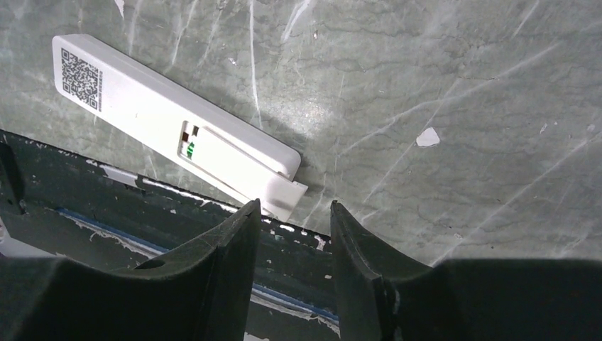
**How far must the arm move sideways so the gripper is aligned with the black QR code, in millimetres? Answer in JSON. Count left as positive.**
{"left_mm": 117}

**distance camera the black QR code
Report lengths in millimetres. Answer in JSON.**
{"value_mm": 167}

